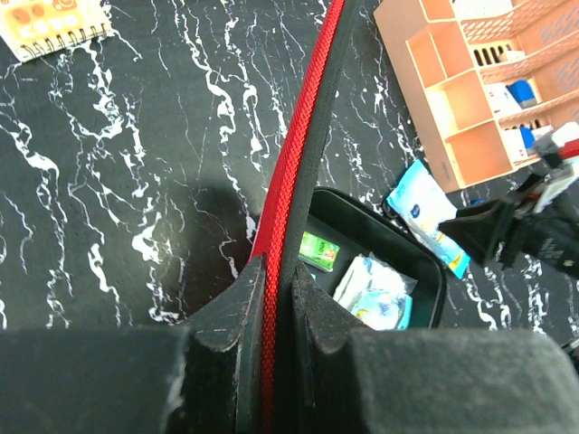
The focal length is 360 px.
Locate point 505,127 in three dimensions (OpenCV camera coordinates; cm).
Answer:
(40.3, -16.6, 63.7)

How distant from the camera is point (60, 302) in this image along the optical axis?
360 mm

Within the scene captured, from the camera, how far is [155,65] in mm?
437

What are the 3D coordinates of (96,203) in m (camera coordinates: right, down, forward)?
(-0.206, -0.017, 0.388)

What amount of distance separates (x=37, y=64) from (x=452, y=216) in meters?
0.59

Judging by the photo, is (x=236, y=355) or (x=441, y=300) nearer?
(x=236, y=355)

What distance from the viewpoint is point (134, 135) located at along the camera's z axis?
0.41 meters

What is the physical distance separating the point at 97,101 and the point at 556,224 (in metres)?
0.51

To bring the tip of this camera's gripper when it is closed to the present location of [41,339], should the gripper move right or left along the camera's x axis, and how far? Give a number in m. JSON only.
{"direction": "left", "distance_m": 0.021}

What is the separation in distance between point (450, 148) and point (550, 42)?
1.016 feet

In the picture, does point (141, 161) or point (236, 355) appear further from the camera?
point (141, 161)

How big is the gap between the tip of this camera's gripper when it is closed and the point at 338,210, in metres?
0.30

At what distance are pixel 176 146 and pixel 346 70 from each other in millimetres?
292

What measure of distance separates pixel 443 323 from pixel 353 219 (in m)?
0.24

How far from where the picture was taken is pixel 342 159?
0.52 m

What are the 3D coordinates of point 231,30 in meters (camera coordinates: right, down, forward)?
(-0.072, -0.261, 0.485)

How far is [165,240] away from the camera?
407 millimetres

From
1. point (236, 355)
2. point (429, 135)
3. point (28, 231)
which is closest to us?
point (236, 355)

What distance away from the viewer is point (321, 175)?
497mm

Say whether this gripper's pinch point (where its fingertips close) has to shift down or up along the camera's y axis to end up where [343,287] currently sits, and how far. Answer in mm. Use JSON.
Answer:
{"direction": "down", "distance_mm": 65}

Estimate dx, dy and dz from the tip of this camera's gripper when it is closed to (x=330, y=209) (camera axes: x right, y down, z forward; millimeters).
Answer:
(61, -31, 295)

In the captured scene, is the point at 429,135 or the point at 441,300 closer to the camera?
the point at 441,300

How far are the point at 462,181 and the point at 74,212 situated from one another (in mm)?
552

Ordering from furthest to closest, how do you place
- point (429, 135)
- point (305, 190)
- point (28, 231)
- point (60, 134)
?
point (429, 135) > point (60, 134) > point (28, 231) > point (305, 190)

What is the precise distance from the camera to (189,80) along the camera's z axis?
45.1cm

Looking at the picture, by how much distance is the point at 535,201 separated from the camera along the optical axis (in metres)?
0.35

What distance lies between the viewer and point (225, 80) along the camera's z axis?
0.47 m
